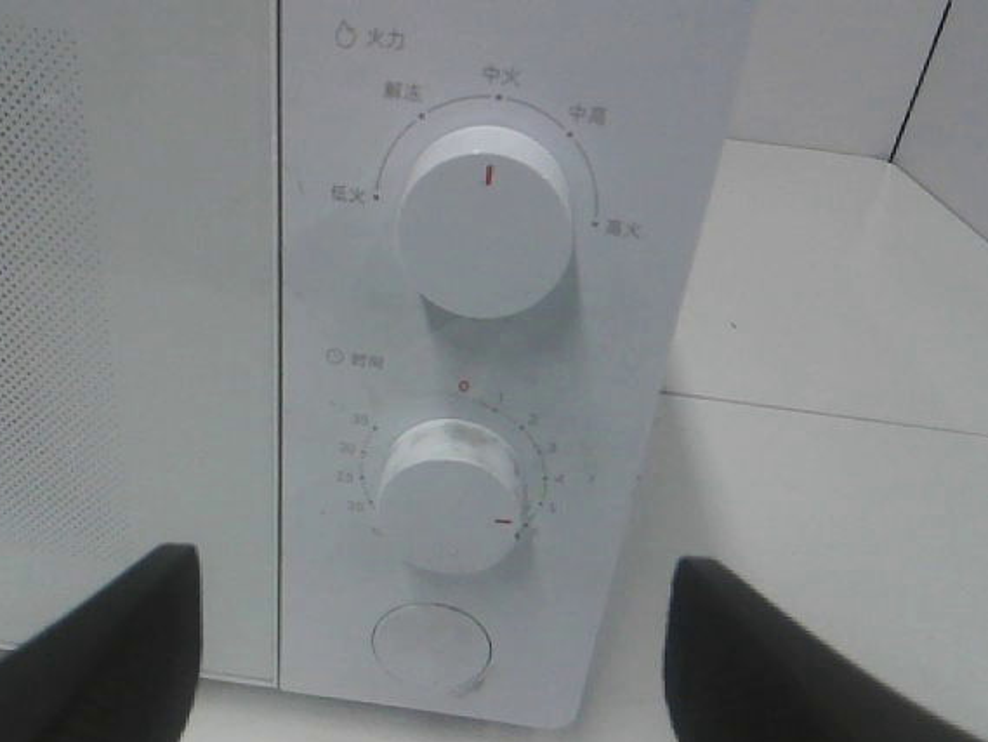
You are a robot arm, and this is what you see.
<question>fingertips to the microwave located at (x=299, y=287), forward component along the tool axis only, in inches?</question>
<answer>3.9 in.</answer>
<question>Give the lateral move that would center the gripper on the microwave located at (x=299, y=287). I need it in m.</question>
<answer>0.033 m to the left or so.</answer>
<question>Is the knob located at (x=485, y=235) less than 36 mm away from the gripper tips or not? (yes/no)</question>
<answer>no</answer>
